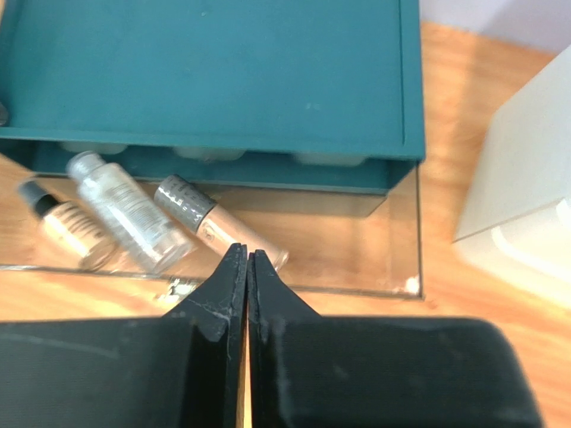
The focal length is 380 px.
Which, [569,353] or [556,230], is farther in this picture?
[569,353]

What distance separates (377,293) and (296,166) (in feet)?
0.527

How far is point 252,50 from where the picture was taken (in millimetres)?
283

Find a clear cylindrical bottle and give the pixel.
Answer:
(121,211)

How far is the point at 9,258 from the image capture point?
15.62 inches

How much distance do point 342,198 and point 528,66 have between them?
0.904 feet

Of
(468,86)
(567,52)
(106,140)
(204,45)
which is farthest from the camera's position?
(468,86)

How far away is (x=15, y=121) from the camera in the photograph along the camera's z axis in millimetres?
266

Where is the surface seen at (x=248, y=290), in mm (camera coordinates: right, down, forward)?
(-10, 20, 102)

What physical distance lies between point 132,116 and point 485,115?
0.387 meters

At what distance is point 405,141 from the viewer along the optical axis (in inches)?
10.34

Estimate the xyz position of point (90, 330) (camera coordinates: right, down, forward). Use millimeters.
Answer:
(-17, 10, 33)

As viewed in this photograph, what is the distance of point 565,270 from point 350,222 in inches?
7.25

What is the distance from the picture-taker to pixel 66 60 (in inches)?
10.99

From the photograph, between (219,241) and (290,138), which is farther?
(219,241)

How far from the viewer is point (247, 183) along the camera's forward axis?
0.336 m

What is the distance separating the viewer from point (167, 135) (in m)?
0.266

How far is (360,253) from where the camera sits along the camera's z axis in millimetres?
409
